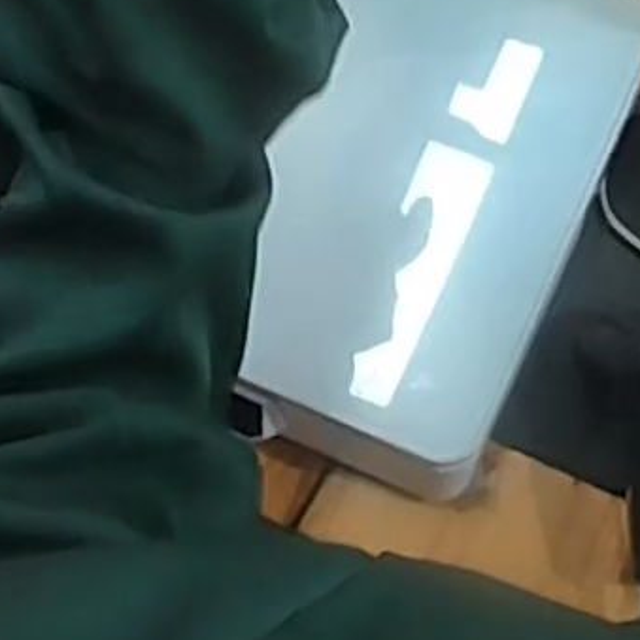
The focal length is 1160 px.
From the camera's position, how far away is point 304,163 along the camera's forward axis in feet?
2.060

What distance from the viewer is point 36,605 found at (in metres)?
0.272

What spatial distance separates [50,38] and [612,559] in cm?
43.1

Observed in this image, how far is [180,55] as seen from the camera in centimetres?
34.4

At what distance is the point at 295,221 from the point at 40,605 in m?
0.378

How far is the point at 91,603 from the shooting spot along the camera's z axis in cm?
27.5

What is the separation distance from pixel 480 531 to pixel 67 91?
1.241 ft

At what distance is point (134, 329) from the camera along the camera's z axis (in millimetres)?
369

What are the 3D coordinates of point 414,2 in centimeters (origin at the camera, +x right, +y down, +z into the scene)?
(5.1, -16.8, 63.6)

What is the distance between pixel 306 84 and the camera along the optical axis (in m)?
0.371

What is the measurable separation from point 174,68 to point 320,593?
0.518 ft

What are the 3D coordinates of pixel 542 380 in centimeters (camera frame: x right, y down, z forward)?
(12.7, 3.5, 65.8)

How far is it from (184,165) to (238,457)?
0.117 meters

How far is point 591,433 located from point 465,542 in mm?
95

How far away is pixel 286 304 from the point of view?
0.618m

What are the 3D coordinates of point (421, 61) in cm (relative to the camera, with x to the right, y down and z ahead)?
(5.6, -14.0, 64.8)

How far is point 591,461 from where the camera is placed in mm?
650

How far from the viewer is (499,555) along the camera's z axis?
0.635m
